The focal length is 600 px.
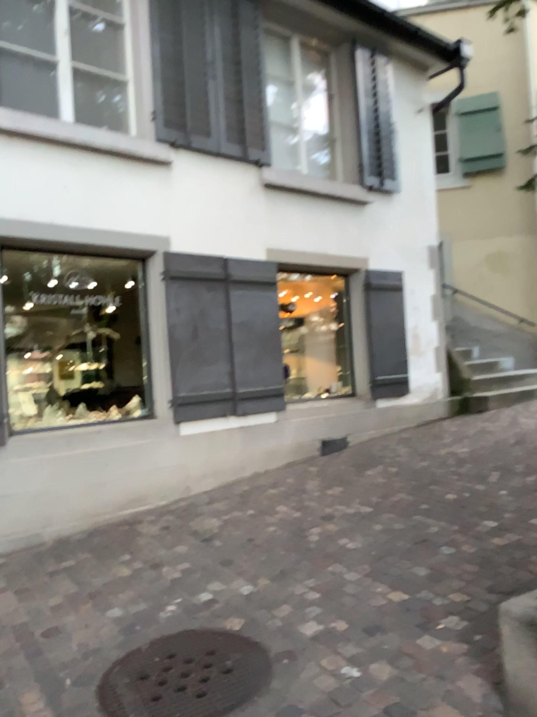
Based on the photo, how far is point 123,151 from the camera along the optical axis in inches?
182

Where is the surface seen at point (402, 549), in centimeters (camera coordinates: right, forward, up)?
(80, 351, -117)

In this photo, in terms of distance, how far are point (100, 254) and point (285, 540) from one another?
2.65 metres

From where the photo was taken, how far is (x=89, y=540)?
411cm

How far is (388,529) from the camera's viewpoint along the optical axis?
3832 mm

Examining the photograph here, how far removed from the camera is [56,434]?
4312 mm

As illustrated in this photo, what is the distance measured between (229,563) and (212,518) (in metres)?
0.82

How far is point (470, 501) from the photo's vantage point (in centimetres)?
411

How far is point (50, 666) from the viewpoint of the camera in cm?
253

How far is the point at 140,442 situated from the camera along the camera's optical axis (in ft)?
15.6

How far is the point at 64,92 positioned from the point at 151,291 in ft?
5.20

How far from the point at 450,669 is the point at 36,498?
3.01 meters

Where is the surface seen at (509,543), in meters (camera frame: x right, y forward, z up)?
(1.38, 3.41, -1.10)

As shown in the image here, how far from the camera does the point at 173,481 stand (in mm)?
4875

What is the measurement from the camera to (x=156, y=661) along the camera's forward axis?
2533 millimetres

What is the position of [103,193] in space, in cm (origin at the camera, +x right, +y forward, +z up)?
(-128, 464, 123)

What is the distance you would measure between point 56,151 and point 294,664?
149 inches

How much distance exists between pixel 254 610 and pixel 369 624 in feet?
1.91

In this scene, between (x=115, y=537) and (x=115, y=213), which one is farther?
(x=115, y=213)
